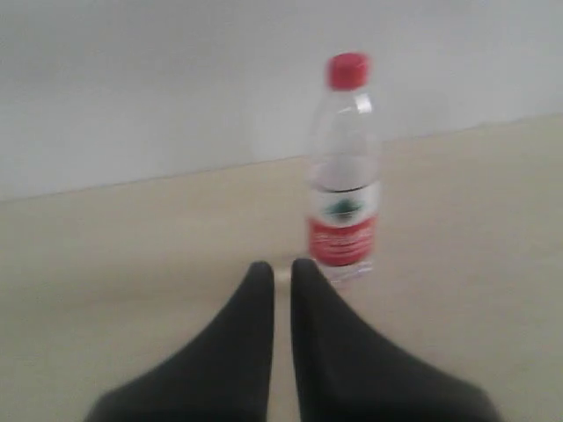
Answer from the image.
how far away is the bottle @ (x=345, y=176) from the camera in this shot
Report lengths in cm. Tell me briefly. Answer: From the lens, the bottle @ (x=345, y=176) is about 36.9 cm away.
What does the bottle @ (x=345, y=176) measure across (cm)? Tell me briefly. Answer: The bottle @ (x=345, y=176) measures 6.2 cm across.
